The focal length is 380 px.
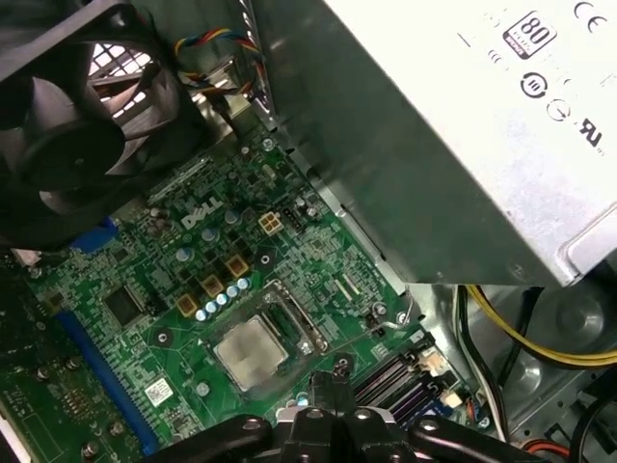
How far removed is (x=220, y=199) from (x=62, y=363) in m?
0.120

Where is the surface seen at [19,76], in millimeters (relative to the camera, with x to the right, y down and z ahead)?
(-72, -40, 93)

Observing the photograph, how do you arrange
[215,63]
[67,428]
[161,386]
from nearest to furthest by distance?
[67,428]
[215,63]
[161,386]

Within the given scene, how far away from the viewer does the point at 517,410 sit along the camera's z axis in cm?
22.6

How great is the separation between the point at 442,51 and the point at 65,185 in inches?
5.36

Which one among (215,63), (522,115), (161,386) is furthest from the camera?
(161,386)

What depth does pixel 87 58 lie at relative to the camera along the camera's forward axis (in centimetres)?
11.9

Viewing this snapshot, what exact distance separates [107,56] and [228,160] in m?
0.095

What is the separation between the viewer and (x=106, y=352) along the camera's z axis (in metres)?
0.222

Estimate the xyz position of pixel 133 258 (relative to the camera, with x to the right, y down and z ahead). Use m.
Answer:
(-0.106, 0.013, 0.229)

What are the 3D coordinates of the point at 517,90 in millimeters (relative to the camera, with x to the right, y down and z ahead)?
(50, -35, 91)

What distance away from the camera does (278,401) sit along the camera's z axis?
0.218 meters

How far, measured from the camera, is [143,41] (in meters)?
0.110

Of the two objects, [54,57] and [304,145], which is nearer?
[54,57]

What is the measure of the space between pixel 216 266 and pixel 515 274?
16.8 centimetres

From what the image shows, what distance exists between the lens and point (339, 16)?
94mm

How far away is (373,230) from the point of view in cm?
21.7

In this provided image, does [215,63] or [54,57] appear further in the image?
[215,63]

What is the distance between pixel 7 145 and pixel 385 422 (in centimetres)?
14.2

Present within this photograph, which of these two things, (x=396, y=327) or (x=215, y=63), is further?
(x=396, y=327)

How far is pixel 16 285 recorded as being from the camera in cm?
20.2

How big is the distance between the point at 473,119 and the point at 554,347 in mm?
205

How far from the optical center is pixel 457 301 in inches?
8.50
